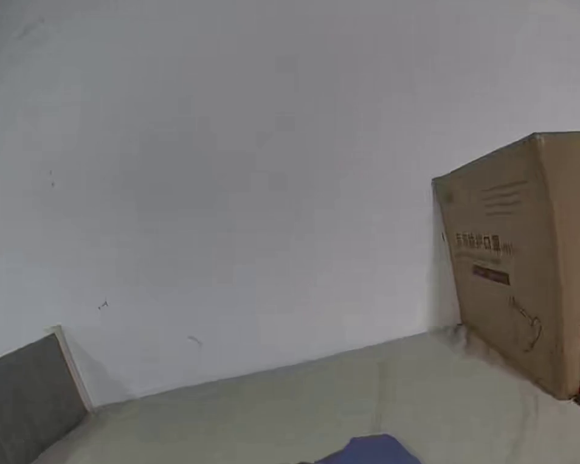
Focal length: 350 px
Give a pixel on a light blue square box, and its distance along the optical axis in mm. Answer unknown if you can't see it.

unknown

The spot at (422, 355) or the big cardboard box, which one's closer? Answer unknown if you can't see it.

the big cardboard box

